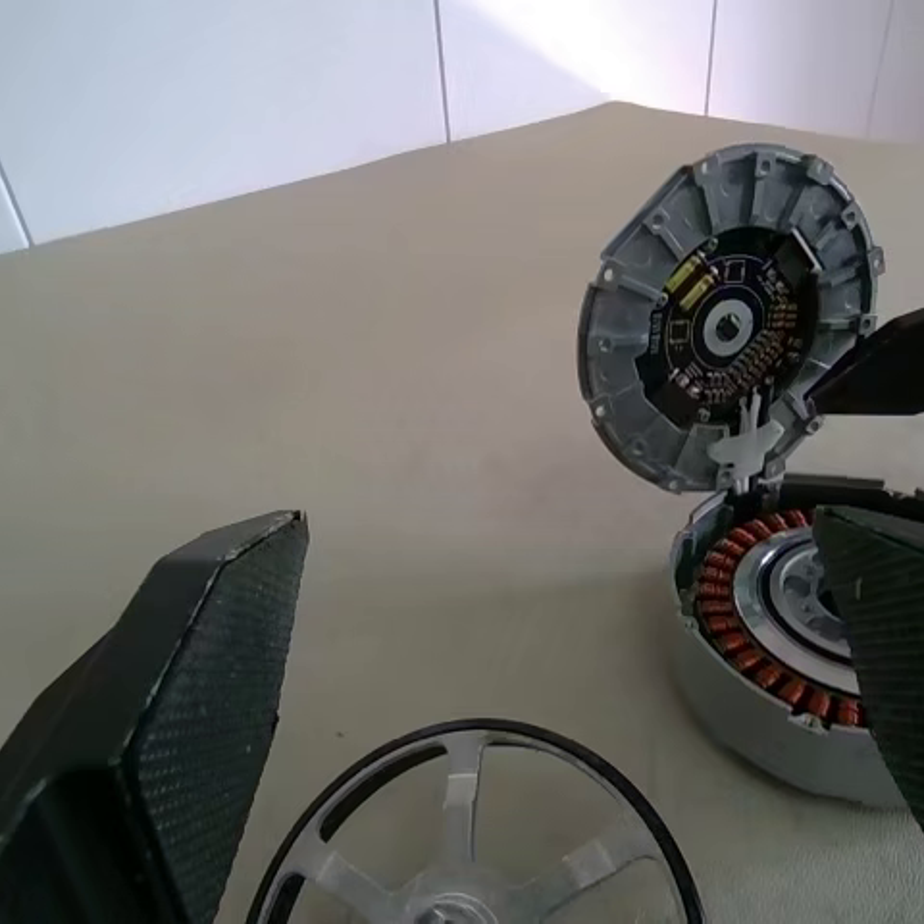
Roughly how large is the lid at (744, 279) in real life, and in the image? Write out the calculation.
Physical size ≈ 8.3 cm
Opposite edges: (635, 472), (815, 156)
Apparent size = √((815 − 635)² + (472 − 156)²) = 364 px
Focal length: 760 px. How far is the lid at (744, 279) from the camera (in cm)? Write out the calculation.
Depth = focal length × physical size / apparent size = 760 × 8.3 / 364 = 17.3 cm
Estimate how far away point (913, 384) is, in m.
0.182
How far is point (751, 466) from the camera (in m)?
0.201
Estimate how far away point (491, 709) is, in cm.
18.7
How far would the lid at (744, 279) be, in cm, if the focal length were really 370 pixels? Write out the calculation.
Depth = focal length × physical size / apparent size = 370 × 8.3 / 364 = 8.4 cm
